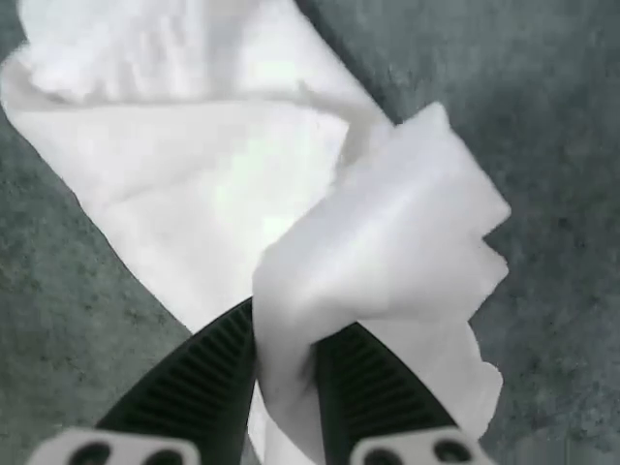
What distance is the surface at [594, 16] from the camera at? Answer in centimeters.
It's roughly 15.8 centimeters from the lens.
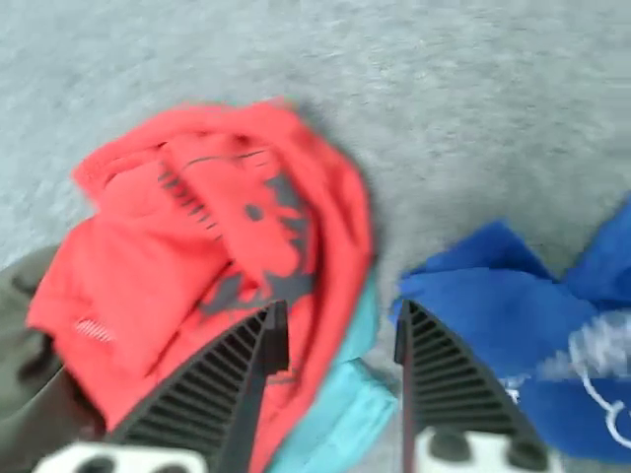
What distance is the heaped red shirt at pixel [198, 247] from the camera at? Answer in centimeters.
It's roughly 23.4 centimeters from the lens.
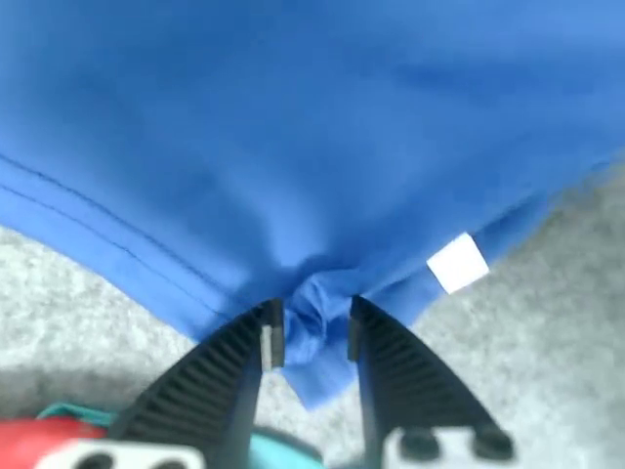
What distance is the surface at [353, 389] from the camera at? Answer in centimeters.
It's roughly 16.4 centimeters from the lens.
